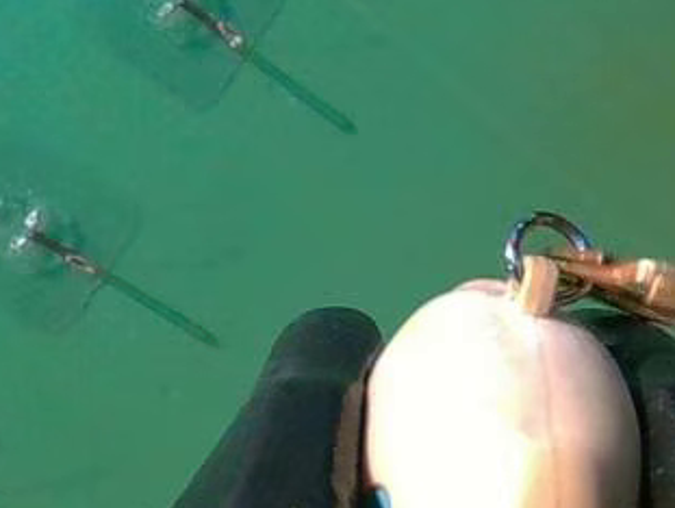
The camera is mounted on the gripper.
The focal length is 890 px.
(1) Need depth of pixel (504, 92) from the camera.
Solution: 13.6 in
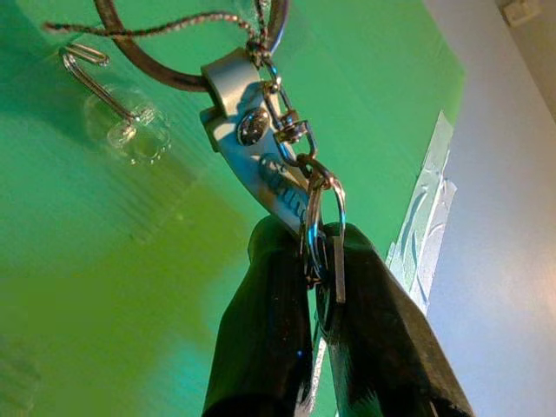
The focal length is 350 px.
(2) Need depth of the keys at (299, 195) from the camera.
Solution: 3.3 in
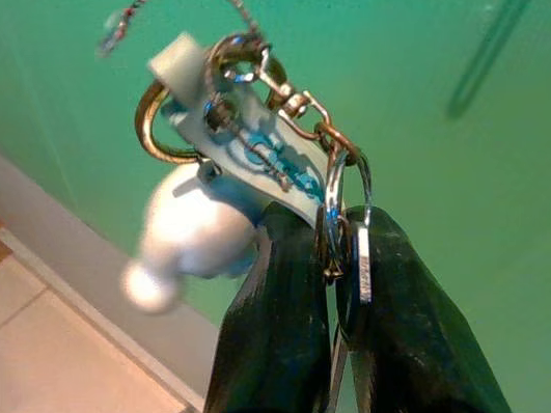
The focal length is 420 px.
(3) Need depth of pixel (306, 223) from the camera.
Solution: 3.3 in
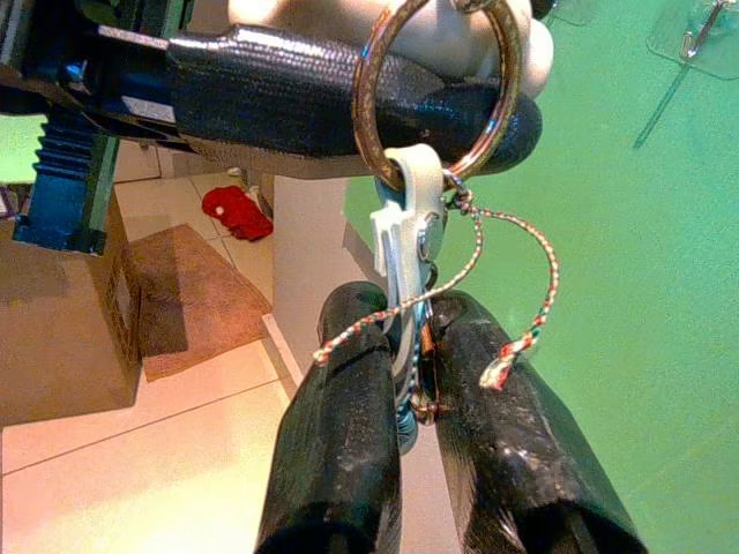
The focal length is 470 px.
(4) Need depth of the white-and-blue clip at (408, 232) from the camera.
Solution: 3.1 in
